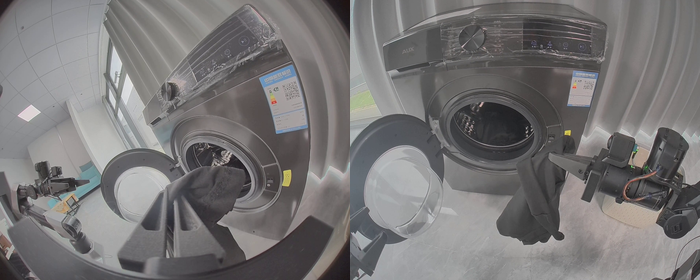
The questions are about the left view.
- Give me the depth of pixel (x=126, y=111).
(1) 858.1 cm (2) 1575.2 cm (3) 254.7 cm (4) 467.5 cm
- 3
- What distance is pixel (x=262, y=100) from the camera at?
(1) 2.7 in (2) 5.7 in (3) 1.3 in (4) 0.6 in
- 2
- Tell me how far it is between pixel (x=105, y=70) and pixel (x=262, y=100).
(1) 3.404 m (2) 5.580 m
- 1
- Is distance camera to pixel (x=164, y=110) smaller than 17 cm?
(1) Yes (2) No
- 2
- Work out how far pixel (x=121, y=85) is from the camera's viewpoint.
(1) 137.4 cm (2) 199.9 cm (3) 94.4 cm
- 2
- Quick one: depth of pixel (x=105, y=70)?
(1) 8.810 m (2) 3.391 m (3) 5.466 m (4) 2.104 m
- 4
